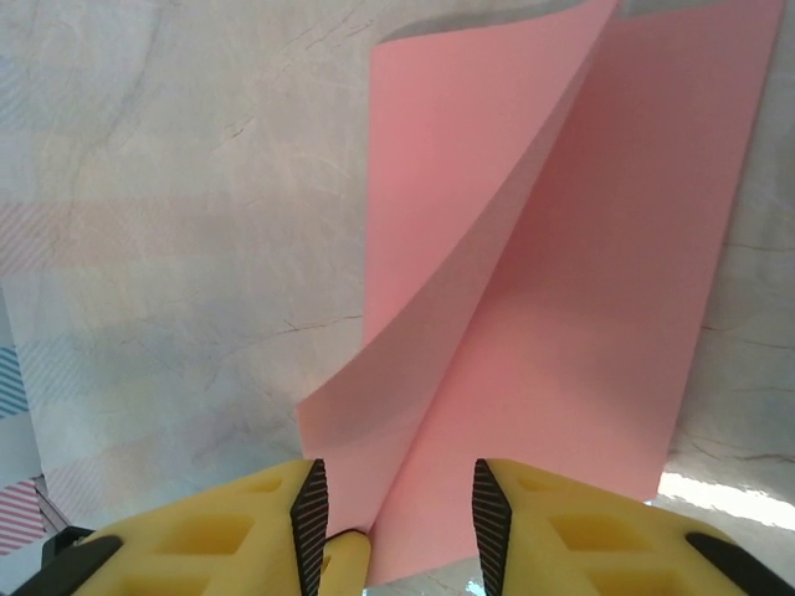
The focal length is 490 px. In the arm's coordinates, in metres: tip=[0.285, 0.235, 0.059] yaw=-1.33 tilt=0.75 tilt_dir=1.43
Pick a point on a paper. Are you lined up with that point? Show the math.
Paper: pixel (564, 375)
Spot straight below the gripper: (517, 405)
Error right in the image ≈ 0.012 m
Error up in the image ≈ 0.010 m
Image right, in the arm's axes = (cos(yaw), sin(yaw)) = (cos(-1.33), sin(-1.33)) = (0.238, -0.971)
Image up, in the arm's axes = (-sin(yaw), cos(yaw)) = (0.971, 0.238)
Move = error right · image right + error up · image up = 0.012 · (0.238, -0.971) + 0.010 · (0.971, 0.238) = (0.013, -0.009) m
Goal = tip + move = (0.285, 0.235) + (0.013, -0.009) = (0.298, 0.226) m
Distance to move = √(0.013² + (-0.009)²) = 0.016 m
Lined up (within 0.02 m)? 0.016 < 0.02, so yes
